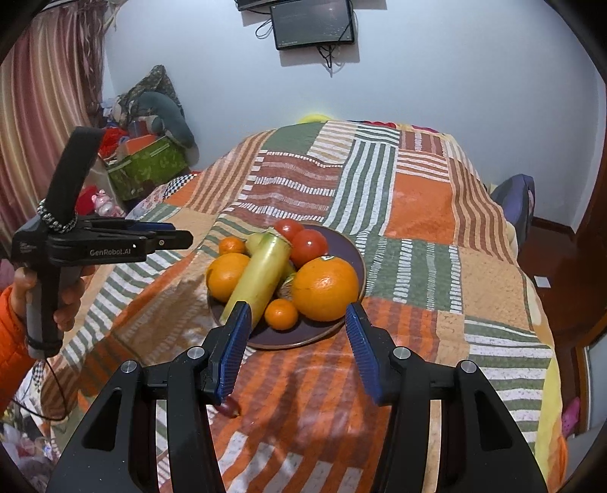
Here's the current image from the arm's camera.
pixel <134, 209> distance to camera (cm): 90.1
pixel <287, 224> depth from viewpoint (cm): 30.6
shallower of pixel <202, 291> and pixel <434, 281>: pixel <434, 281>
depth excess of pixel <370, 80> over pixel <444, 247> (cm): 63.0
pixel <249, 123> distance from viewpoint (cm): 124.9
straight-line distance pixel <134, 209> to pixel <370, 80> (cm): 130.6
